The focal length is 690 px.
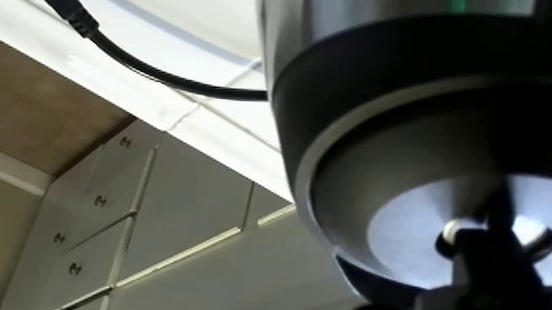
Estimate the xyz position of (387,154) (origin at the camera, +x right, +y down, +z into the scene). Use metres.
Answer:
(0.024, 0.000, 0.144)

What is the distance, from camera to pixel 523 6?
0.410 feet

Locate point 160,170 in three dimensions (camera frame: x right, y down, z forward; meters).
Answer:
(-0.283, 0.041, 1.756)

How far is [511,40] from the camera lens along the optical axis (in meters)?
0.126

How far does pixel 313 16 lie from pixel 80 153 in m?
2.368

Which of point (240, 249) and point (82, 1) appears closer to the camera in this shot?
point (82, 1)

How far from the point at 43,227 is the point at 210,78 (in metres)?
2.023

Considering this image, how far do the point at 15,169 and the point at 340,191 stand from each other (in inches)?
99.82

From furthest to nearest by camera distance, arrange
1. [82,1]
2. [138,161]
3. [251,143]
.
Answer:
1. [138,161]
2. [251,143]
3. [82,1]

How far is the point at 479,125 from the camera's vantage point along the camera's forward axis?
5.21 inches

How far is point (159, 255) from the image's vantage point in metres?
1.498

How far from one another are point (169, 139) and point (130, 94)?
1.318 meters

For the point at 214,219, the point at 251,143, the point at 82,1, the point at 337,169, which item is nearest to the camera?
the point at 337,169

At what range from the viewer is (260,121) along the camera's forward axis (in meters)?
0.519

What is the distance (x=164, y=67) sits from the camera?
0.486 m

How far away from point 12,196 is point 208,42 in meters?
2.211

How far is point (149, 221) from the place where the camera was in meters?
1.636

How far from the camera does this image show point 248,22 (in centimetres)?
43.9

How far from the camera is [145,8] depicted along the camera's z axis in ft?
1.461

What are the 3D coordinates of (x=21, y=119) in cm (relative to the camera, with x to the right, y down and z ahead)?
(-80.3, -11.0, 231.6)

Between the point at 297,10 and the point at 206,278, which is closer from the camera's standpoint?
the point at 297,10

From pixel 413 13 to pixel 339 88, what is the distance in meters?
0.022

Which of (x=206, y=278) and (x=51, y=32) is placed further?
(x=206, y=278)
